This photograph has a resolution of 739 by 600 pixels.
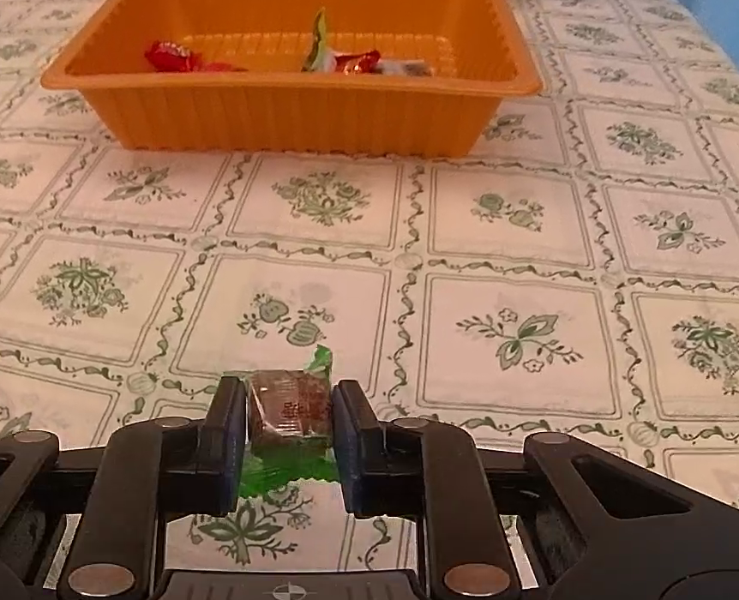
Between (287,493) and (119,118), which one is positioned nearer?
(287,493)

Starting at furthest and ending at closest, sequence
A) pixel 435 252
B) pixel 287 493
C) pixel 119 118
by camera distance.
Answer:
pixel 119 118
pixel 435 252
pixel 287 493

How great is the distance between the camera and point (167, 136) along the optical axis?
350 mm

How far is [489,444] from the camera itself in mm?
234

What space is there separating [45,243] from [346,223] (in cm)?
15.8

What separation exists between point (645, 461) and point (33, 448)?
0.217 metres

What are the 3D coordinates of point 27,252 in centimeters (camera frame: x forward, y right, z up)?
(29.7, -17.6, 2.2)

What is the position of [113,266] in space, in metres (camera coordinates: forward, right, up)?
(0.293, -0.123, 0.015)

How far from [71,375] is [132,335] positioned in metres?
0.032

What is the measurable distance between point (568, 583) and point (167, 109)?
1.076 feet

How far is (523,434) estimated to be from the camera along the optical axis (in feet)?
0.779

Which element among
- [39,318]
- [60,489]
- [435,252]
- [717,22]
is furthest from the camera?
[717,22]

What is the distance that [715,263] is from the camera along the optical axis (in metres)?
0.305

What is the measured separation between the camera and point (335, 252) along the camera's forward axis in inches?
12.03

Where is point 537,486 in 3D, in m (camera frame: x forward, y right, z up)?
(0.086, 0.024, -0.026)

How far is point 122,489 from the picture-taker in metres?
0.074

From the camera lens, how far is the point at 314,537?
206mm

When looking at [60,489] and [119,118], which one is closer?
[60,489]

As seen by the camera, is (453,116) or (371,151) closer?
(453,116)

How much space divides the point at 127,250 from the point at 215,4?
0.255 m

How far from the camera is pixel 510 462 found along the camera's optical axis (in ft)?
0.300

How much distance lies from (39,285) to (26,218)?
6.1 centimetres

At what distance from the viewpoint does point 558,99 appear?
1.358ft
